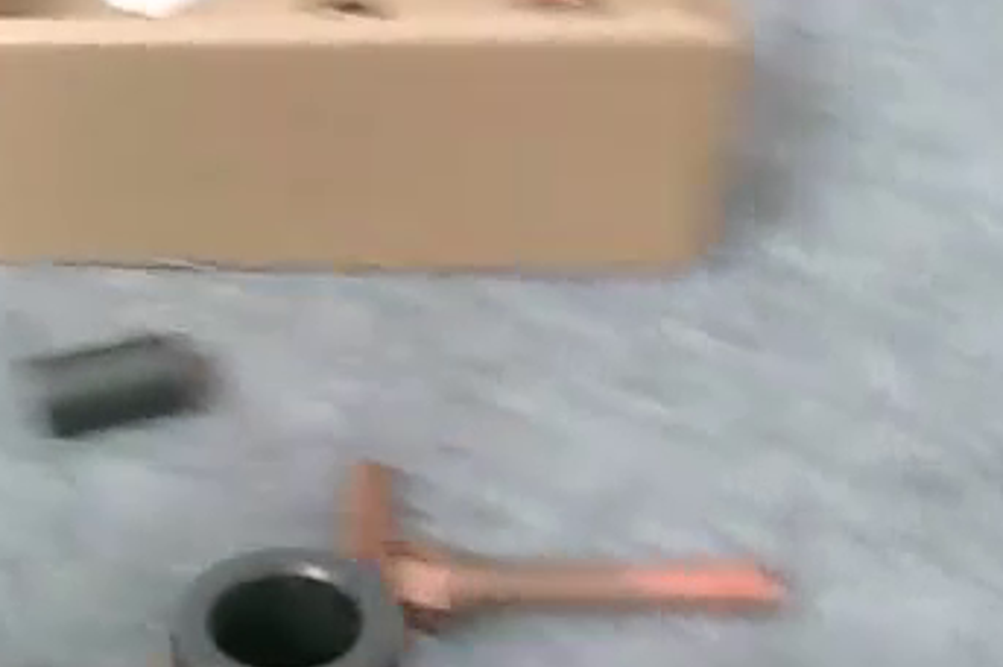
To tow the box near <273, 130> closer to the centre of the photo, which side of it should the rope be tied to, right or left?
right

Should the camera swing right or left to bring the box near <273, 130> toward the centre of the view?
left

